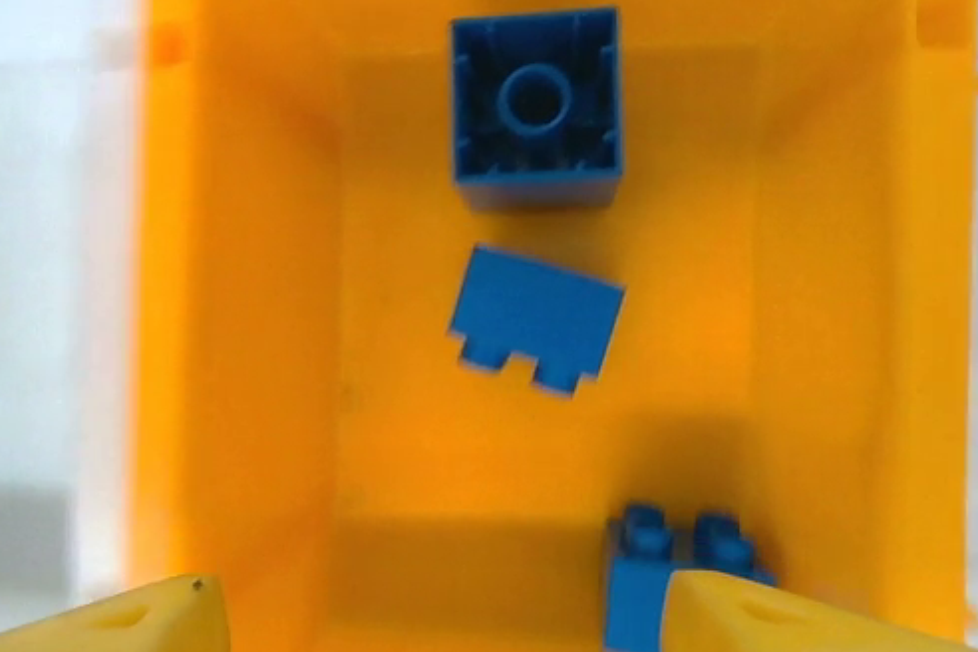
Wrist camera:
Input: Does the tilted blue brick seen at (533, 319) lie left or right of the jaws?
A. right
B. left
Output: A
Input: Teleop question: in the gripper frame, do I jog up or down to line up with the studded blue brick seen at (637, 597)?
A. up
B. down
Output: B
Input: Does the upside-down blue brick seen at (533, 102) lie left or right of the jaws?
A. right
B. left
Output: A
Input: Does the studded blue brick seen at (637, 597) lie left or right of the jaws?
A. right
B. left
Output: A
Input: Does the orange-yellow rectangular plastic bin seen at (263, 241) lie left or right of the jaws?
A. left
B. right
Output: A
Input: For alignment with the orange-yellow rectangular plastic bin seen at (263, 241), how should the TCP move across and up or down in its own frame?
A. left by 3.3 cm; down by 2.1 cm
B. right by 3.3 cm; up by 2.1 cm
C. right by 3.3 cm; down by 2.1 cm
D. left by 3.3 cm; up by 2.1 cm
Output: D
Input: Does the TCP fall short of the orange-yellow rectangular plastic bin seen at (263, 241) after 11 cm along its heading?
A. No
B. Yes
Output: A
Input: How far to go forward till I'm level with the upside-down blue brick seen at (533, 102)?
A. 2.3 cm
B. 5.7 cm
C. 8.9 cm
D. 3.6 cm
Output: C
